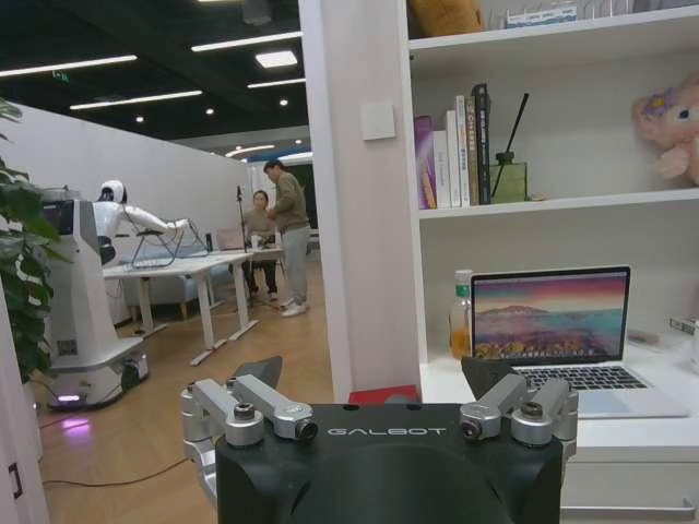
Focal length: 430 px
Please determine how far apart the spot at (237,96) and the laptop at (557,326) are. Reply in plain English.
Between the spot at (237,96) and the laptop at (557,326), the distance is 609.8 cm.
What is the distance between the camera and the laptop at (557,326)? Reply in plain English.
Along the camera's viewing axis, the laptop at (557,326) is 85.2 cm out.
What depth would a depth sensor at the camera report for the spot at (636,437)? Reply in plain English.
The camera sees the spot at (636,437) at a depth of 62.4 cm.
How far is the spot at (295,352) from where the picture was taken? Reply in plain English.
Measured from the camera, the spot at (295,352) is 329.5 cm away.
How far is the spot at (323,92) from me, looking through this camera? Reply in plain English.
Seen from the camera, the spot at (323,92) lies at a depth of 112.4 cm.
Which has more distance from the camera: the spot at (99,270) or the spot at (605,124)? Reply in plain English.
Comparing how far the spot at (605,124) and the spot at (99,270) are from the camera, the farther is the spot at (99,270).
